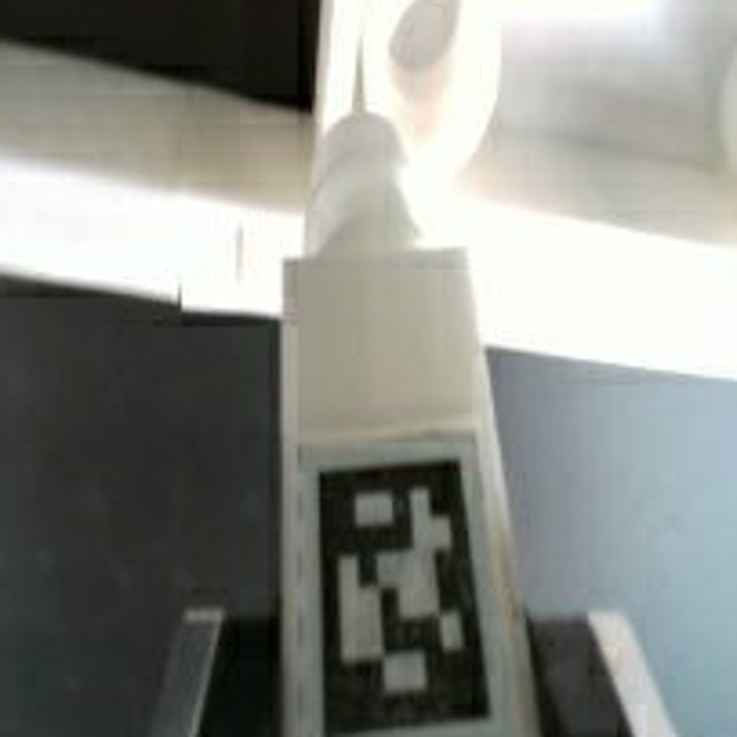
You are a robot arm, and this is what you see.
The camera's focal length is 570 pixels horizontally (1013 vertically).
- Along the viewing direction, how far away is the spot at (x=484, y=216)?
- 16.0 centimetres.
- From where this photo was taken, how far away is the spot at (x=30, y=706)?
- Its depth is about 29.1 centimetres.
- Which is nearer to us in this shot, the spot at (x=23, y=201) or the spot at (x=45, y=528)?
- The spot at (x=23, y=201) is nearer the lens.
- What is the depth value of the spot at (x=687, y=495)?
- Approximately 26.7 centimetres.
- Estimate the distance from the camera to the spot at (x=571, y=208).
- Looks like 16.6 centimetres.
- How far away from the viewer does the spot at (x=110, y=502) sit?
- Depth: 23.7 centimetres.
